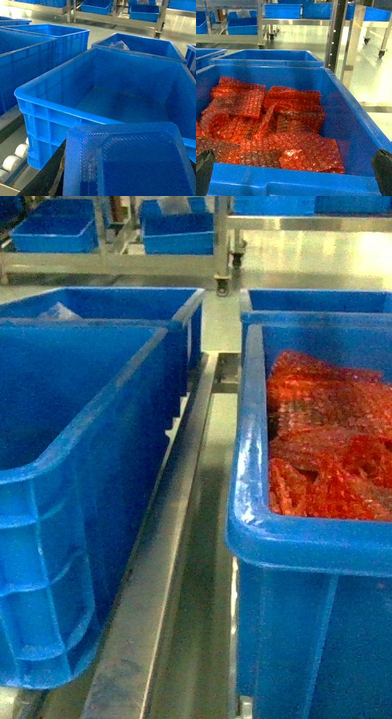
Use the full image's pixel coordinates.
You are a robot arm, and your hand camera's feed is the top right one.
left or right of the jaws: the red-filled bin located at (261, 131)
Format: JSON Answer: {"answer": "left"}
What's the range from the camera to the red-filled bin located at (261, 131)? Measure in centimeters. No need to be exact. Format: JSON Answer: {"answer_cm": 36}
